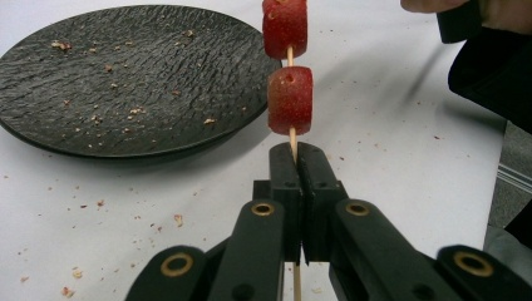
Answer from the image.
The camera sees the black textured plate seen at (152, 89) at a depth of 21 cm.
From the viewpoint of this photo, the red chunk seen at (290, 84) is 10 cm away.
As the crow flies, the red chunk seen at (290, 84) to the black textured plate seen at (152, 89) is 15 cm.
